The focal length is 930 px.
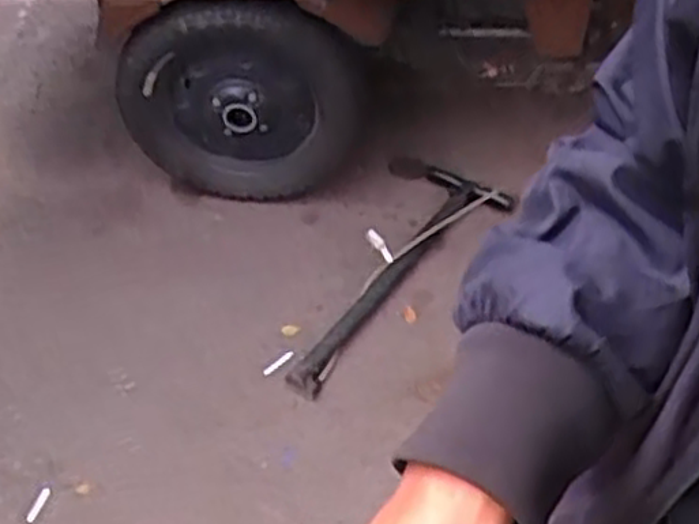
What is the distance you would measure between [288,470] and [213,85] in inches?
28.71

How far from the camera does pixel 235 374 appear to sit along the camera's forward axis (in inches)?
66.40

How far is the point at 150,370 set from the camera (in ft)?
5.48

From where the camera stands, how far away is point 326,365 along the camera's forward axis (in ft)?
5.53

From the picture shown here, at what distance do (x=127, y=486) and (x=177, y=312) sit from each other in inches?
14.84

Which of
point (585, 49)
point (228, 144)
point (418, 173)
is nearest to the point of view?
point (585, 49)

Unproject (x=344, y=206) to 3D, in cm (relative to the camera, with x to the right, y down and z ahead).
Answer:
(-1.1, -12.1, 201.3)

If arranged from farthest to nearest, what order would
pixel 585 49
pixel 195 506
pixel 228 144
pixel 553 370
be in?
pixel 228 144 > pixel 585 49 > pixel 195 506 > pixel 553 370

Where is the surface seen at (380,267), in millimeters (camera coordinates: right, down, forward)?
(60, 10, 1776)

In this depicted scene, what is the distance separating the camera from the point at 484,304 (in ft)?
1.29

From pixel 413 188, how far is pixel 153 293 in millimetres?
645

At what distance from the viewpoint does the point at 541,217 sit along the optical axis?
1.357 ft

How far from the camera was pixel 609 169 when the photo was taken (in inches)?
15.60

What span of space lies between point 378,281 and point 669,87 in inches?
56.09

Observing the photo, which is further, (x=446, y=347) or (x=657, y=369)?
(x=446, y=347)

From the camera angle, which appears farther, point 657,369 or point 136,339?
point 136,339

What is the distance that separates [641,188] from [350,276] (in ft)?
4.79

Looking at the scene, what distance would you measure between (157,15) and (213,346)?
1.975 ft

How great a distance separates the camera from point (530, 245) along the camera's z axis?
1.305ft

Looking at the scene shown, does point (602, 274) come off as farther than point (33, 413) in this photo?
No

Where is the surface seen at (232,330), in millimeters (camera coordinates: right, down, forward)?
(-217, 126, 1760)

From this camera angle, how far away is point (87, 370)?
166.6 centimetres

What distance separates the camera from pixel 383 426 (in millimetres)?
1623
